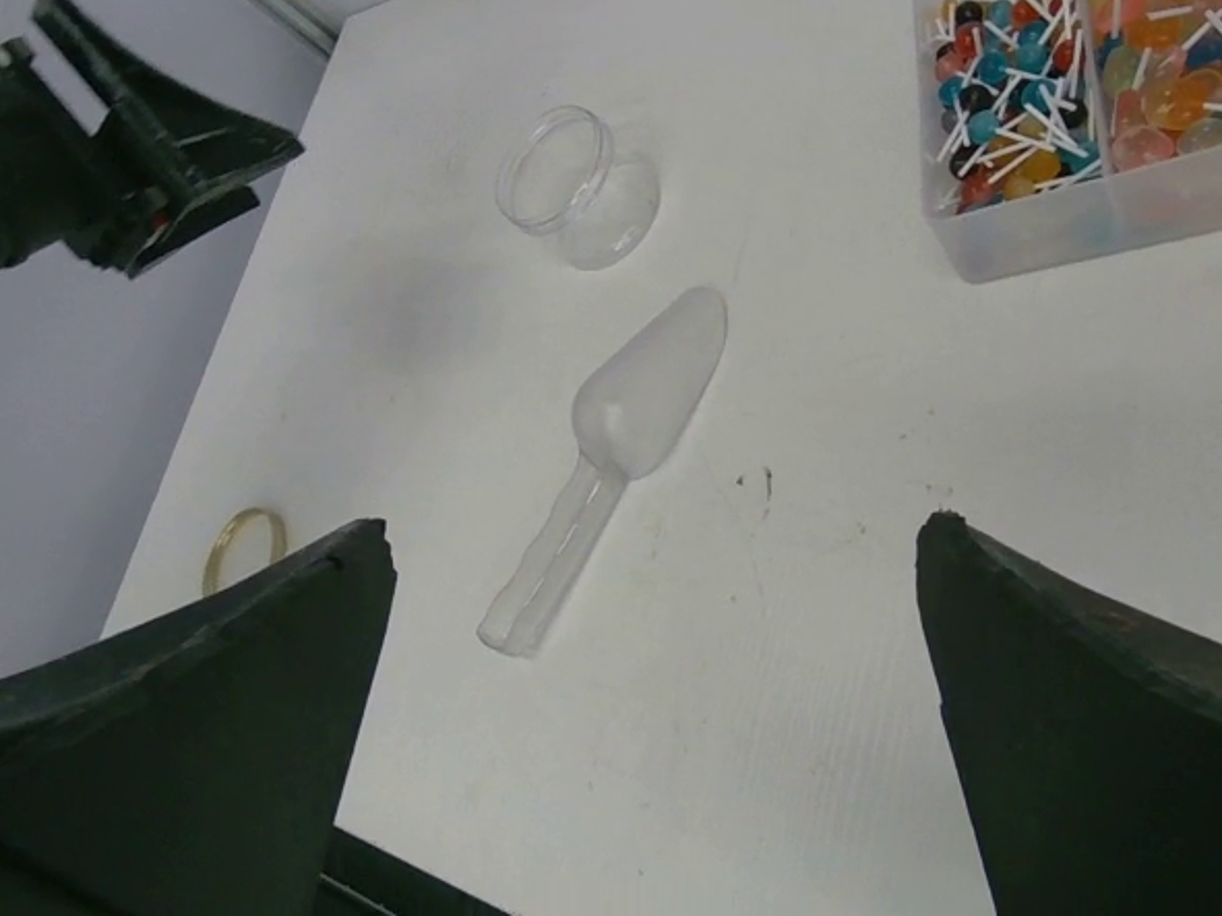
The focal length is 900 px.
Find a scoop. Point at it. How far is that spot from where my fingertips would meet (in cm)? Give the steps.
Where the fingertips would meet: pixel (651, 534), depth ≈ 14.9 cm
Scoop: pixel (642, 393), depth ≈ 49.6 cm
Ahead = object depth − fingertip depth = 49.6 − 14.9 = 34.7 cm
Right of the fingertips ≈ -0.8 cm
Down from the fingertips ≈ -3.6 cm
Distance = √(ahead² + right² + down²) = √(34.7² + (-0.8)² + (-3.6)²) = 34.9 cm
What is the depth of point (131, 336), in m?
0.825
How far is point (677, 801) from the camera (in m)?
0.415
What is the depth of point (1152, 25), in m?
0.386
